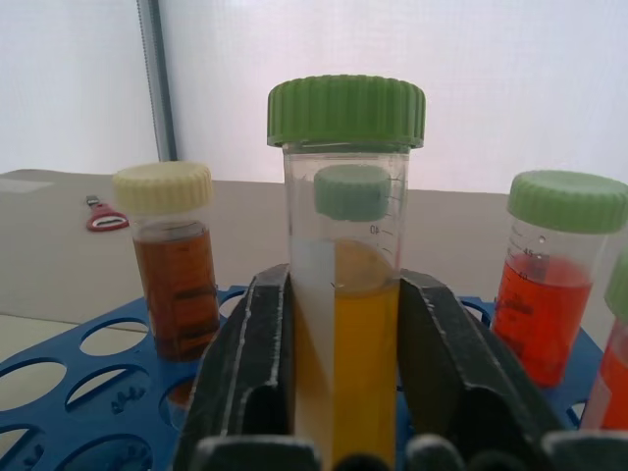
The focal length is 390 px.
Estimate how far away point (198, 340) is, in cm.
14.8
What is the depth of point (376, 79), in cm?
6.8
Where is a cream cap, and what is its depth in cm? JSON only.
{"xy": [164, 186], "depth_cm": 12.8}
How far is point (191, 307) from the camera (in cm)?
14.4
